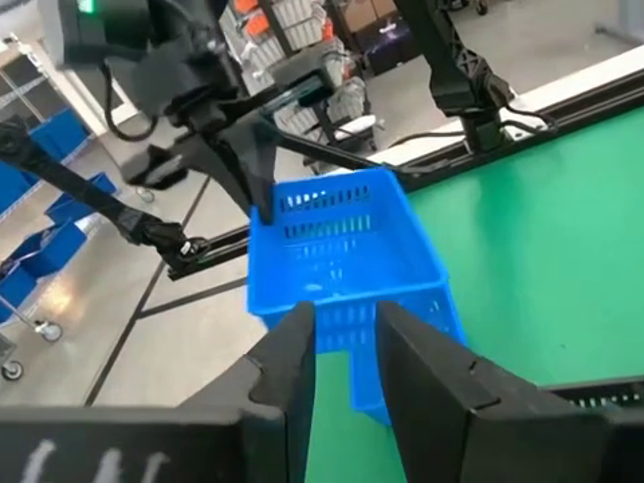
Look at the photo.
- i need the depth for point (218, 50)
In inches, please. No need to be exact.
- Roughly 13in
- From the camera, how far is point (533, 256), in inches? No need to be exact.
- Roughly 20in
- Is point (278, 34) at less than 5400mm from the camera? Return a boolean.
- True
